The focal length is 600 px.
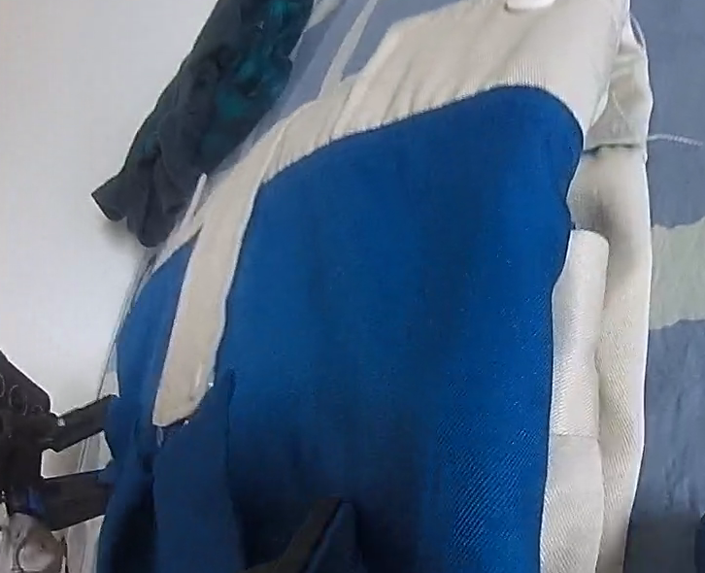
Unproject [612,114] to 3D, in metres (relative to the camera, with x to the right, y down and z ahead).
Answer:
(0.079, -0.056, 0.169)

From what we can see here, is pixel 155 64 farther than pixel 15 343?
Yes

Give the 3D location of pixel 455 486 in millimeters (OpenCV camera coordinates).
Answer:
(19, 38, 108)

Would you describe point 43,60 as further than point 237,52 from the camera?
Yes

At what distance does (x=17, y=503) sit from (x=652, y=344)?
0.393m

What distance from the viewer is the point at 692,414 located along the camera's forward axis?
12.5 centimetres

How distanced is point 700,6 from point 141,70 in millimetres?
833

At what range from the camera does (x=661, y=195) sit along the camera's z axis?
161 mm

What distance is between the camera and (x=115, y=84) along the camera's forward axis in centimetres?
80.9

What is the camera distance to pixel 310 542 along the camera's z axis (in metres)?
0.099

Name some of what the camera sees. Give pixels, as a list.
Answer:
- blue-and-cream garment [416,354]

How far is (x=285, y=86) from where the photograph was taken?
0.549 m

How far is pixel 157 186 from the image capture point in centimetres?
63.0

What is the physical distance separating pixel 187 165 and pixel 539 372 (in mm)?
538

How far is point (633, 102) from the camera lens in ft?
0.566

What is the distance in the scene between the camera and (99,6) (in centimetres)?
80.4

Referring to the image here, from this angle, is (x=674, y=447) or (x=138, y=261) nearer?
(x=674, y=447)

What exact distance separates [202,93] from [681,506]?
1.794 feet
